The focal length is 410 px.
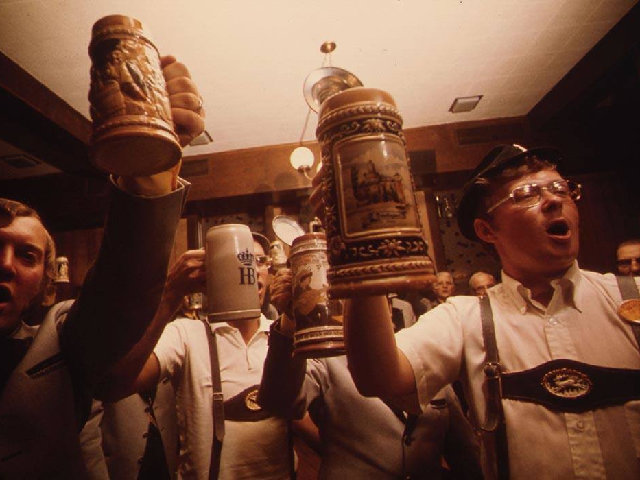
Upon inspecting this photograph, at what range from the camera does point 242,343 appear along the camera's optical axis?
228cm

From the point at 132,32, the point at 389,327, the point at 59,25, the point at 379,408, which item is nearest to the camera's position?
the point at 132,32

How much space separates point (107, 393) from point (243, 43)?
340 cm

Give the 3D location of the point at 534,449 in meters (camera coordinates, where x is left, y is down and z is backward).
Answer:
(-0.67, 0.65, -1.28)

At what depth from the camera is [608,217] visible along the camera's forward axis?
592 centimetres

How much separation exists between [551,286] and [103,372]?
1.51 metres

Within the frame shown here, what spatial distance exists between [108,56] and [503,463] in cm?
154

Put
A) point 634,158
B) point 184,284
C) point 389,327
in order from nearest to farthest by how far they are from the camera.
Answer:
1. point 389,327
2. point 184,284
3. point 634,158

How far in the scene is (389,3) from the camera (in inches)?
139

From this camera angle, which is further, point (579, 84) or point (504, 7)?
point (579, 84)

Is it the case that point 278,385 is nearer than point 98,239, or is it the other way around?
point 278,385

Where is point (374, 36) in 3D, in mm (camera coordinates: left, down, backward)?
(-525, -1952, -3925)

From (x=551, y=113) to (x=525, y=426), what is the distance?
5.17 metres

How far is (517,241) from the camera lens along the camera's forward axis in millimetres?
1548

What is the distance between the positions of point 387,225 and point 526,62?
4.86 metres

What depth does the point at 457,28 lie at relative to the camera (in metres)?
3.93

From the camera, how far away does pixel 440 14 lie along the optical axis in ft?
12.2

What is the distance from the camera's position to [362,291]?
765 mm

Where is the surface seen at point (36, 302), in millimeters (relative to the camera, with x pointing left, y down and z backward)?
(960, 212, -1364)

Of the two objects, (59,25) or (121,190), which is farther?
(59,25)

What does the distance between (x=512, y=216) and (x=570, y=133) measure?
5.36 metres

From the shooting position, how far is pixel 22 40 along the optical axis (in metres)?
3.53

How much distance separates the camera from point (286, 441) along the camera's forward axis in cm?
205
